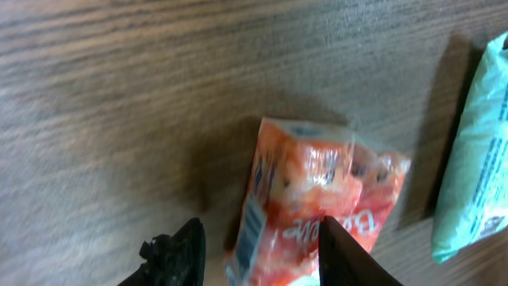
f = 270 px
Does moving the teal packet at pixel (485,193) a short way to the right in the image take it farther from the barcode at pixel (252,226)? yes
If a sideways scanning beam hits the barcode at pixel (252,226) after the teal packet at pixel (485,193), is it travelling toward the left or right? left
